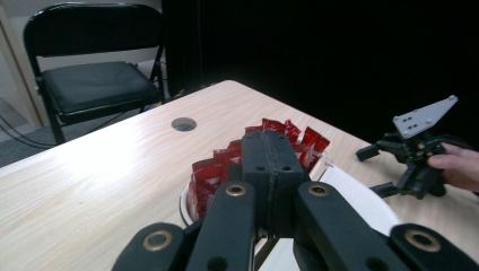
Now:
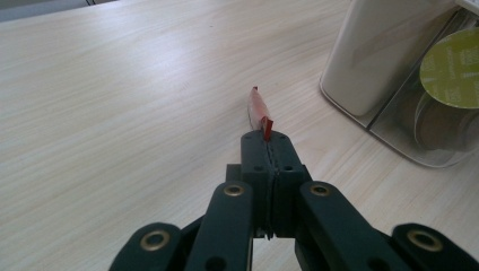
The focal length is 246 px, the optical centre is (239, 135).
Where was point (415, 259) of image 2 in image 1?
on the gripper
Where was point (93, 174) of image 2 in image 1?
out of view
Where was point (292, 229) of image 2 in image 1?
on the gripper
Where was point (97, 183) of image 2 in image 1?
out of view
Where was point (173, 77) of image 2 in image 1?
out of view
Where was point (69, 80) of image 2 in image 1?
out of view
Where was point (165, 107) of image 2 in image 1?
out of view
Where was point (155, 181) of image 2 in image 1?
out of view
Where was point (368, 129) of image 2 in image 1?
out of view
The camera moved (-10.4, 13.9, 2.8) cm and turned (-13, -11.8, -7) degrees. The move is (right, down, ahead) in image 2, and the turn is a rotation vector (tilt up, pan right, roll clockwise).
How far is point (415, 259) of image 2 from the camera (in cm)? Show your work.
Match in image 1: it moves with the camera, so can't triangulate
Depth ≈ 5.0 cm
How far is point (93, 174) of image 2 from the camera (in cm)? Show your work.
Match in image 1: out of view, so can't triangulate
Depth ≈ 18.4 cm
